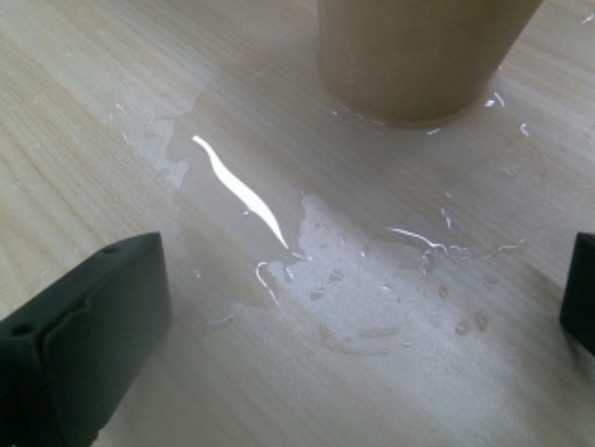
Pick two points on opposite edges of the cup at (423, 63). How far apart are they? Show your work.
Real size ≈ 4.9 cm
Endpoints: (320, 63), (499, 63)
Size in the image = 499 − 320 = 179 px
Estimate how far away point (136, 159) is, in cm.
11.8
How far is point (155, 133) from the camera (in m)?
0.122
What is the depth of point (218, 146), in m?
0.120
